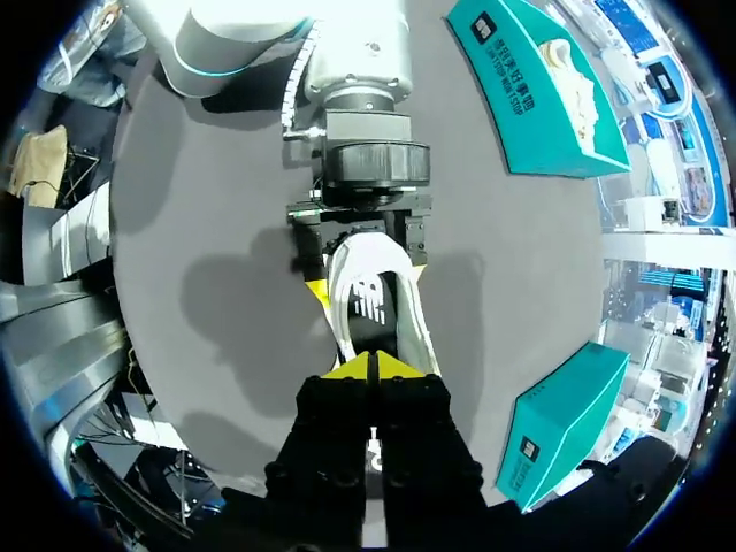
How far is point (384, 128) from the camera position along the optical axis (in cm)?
16.6

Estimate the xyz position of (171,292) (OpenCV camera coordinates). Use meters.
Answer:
(-0.252, 0.035, 0.228)

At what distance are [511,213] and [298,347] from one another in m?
0.354

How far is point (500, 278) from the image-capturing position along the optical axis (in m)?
0.328

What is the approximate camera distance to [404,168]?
0.136 m

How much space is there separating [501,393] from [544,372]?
0.126m

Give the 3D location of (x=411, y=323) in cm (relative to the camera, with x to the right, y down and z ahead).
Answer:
(3.5, 5.4, 21.9)

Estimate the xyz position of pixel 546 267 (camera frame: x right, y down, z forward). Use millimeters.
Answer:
(308, 5, 352)

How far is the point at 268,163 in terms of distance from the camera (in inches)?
9.75

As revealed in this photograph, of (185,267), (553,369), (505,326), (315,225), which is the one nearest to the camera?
(315,225)

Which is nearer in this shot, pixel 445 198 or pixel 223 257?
pixel 223 257

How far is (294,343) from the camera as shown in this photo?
26.9 cm

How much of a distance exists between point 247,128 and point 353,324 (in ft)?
0.871

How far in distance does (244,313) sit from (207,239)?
0.319ft

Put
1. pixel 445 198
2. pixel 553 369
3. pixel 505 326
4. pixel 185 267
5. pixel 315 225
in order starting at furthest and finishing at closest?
pixel 553 369, pixel 505 326, pixel 445 198, pixel 185 267, pixel 315 225

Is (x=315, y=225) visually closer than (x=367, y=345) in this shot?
Yes

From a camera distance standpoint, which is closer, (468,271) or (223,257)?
(223,257)

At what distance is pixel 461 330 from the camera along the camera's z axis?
1.043 feet

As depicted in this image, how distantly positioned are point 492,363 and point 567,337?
234 mm

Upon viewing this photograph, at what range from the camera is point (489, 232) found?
31.8 centimetres

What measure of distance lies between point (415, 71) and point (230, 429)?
0.601 metres

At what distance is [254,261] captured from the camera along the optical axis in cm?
25.3

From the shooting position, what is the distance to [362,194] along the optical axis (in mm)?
180
